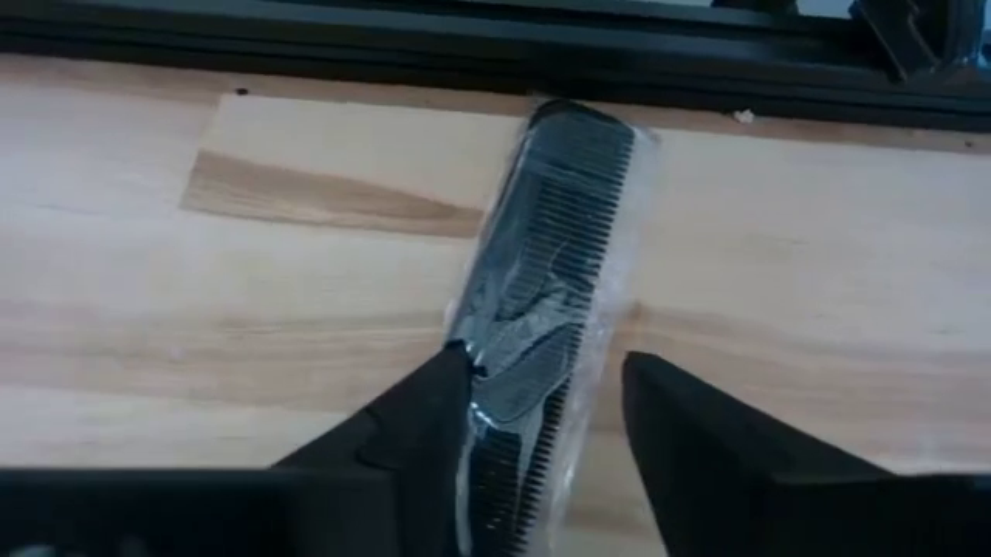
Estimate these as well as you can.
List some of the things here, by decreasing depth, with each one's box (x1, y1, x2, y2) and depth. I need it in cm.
black metal rail: [0, 0, 991, 132], 14.0 cm
black comb: [449, 101, 638, 557], 11.9 cm

